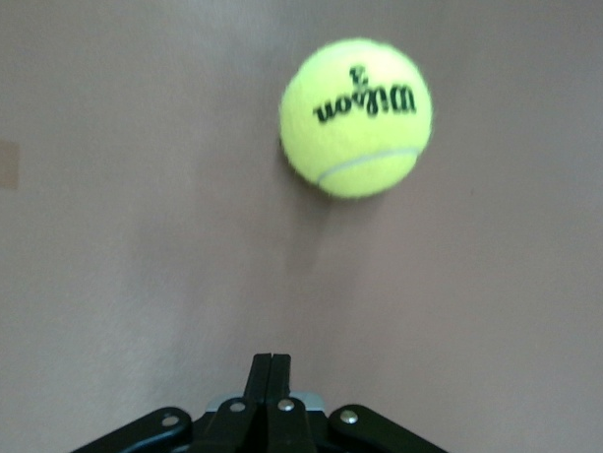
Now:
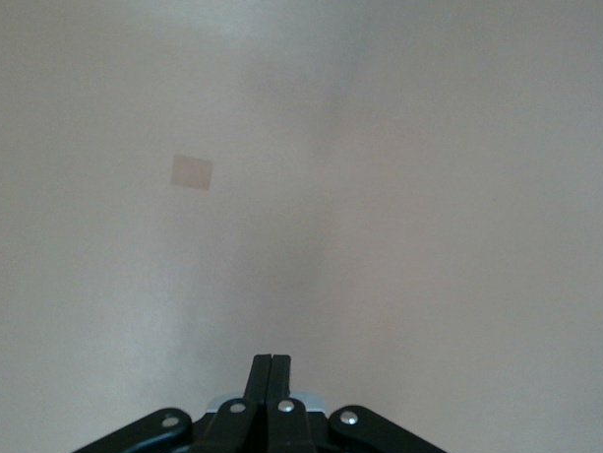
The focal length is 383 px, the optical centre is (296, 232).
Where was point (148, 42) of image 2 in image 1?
out of view
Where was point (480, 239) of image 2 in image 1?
[452, 253]
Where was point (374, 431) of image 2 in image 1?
on the gripper
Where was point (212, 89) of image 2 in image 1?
[3, 22]
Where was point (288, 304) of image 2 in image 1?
[166, 361]
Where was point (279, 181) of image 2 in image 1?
[132, 172]
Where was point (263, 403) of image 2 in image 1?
on the gripper
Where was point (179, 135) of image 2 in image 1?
out of view
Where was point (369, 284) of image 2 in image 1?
[289, 325]
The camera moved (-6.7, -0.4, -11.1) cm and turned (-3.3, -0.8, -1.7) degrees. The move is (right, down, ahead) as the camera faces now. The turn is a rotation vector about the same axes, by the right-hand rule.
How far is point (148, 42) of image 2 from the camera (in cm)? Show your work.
In image 1: out of view, so can't triangulate
Depth: about 26.8 cm
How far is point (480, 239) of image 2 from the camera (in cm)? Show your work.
In image 1: (452, 253)
Lens distortion: small
Corrected for the turn = (452, 253) rotated by (3.3, 0.8, 1.7) degrees = (458, 236)
Parallax in x = 458 - 480 = -22 px
Pixels from centre = 458 - 296 = 162 px
Depth = (focal length * move right - pixels from centre * move ahead) / parallax = (383 * (-6.7) - 162 * (-11.1)) / (-22) = (-2566.1 - (-1798.2)) / (-22) = -767.9 / (-22) = 34.9 cm
